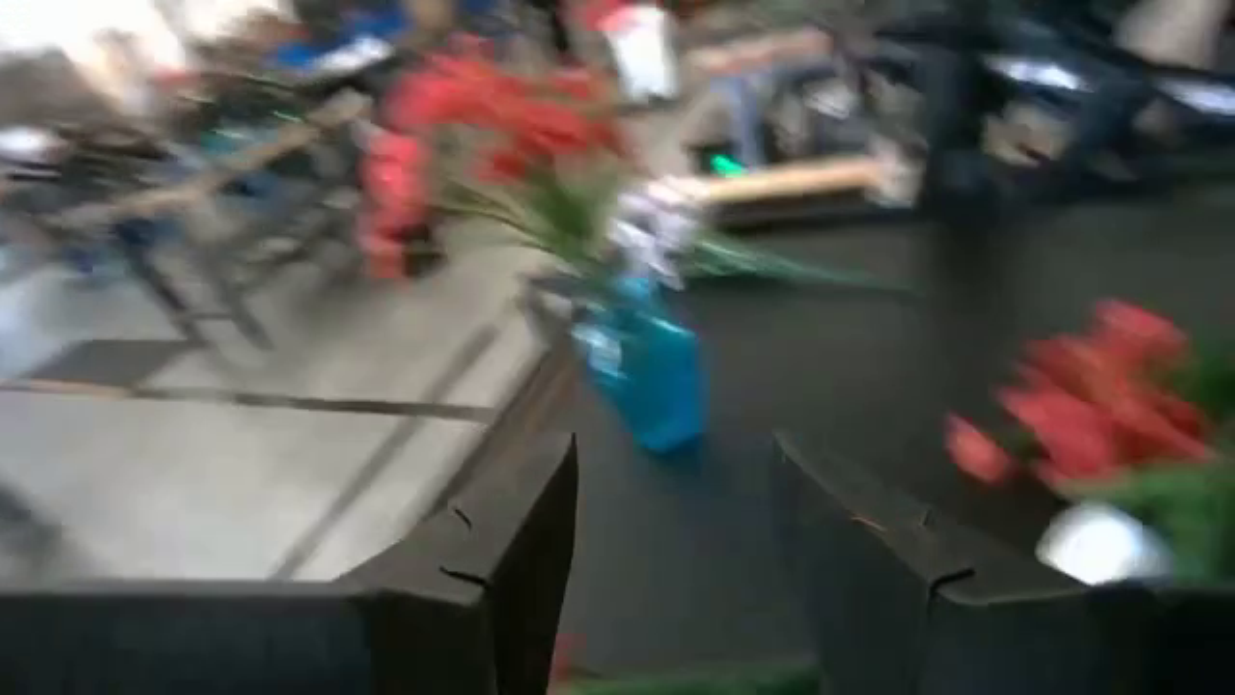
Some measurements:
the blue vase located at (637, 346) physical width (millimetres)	78
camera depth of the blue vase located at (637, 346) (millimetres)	441
